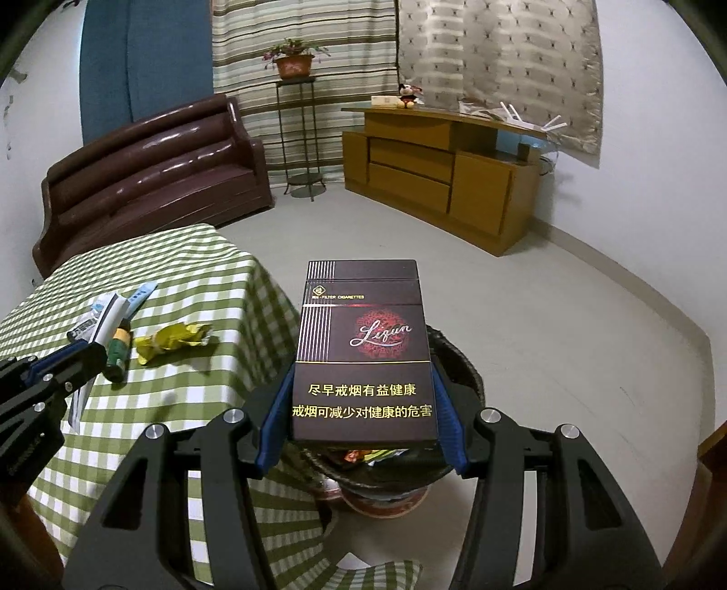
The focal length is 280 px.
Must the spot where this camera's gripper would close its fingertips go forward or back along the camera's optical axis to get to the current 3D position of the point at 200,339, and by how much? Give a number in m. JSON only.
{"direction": "forward", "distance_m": 0.061}

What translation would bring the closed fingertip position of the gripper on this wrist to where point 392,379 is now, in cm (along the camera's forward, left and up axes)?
(-3.1, -0.9, 0.5)

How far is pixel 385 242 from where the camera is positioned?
1.46 metres

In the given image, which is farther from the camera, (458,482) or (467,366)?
(458,482)

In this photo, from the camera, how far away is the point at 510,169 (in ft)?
3.40

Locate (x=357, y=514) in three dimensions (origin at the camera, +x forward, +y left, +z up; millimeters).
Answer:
(520, 16, -529)

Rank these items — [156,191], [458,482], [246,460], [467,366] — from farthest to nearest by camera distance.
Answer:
1. [156,191]
2. [458,482]
3. [467,366]
4. [246,460]

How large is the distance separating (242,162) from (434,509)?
2.22 m

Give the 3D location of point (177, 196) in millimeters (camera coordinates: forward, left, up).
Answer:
(1433, 1194, 621)

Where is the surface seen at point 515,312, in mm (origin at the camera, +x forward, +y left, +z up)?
(1032, -617, -79)

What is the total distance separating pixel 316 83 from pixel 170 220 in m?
1.49

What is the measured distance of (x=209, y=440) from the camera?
0.06m

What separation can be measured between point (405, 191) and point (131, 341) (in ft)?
5.39

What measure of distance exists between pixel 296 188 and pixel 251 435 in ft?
7.44

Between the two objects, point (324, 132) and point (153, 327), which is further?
point (324, 132)

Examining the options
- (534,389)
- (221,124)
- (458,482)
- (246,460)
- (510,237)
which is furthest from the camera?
(221,124)

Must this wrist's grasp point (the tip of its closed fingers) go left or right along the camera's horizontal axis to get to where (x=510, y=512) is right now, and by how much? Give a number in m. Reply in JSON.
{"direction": "right", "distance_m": 0.031}

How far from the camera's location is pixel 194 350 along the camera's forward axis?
0.631ft

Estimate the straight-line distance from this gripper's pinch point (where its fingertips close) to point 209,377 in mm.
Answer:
124

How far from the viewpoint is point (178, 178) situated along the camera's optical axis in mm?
1625

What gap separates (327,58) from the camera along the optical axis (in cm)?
156.1

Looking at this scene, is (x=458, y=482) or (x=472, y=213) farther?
(x=472, y=213)

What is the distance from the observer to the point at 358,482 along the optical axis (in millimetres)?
216

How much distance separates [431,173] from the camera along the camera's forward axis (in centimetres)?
140.2

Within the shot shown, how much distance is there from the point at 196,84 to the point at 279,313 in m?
2.45

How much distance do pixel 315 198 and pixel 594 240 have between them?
1.93 m

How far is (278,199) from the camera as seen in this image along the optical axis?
80.33 inches
